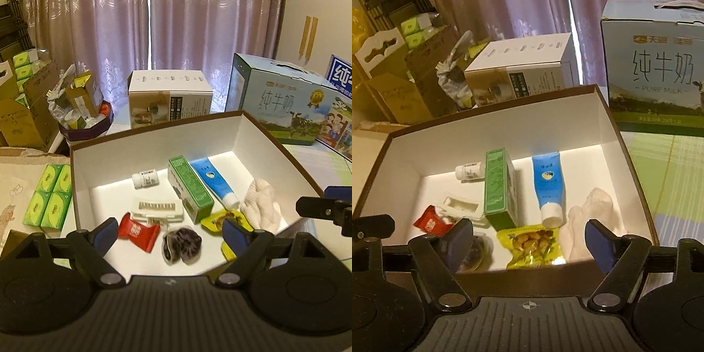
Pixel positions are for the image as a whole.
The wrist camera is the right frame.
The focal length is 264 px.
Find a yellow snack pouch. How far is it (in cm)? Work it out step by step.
Pixel: (531, 245)
Opposite edges: (506, 249), (558, 242)
Size in the image = sqrt((558 - 506)**2 + (249 - 242)**2) = 52 px
True size ~ 6.6 cm
Distance = focal length * true size / size in the image = 264 * 6.6 / 52 = 33.5 cm
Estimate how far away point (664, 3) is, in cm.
31.8
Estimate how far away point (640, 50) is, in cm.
31.9
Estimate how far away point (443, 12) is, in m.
1.549
